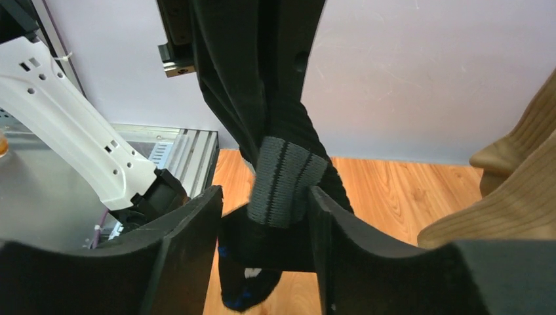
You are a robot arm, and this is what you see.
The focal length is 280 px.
Operator: Is the point at 351,13 farther from the camera than the point at 244,178?
Robot: no
Operator: Is the point at 519,268 farther from the camera than the wall seen at 426,79?
Robot: no
Operator: Is the point at 324,111 farther from the camera than the point at 283,43?
Robot: yes
Operator: Is the point at 475,71 farther from the camera than the point at 20,103?
Robot: yes
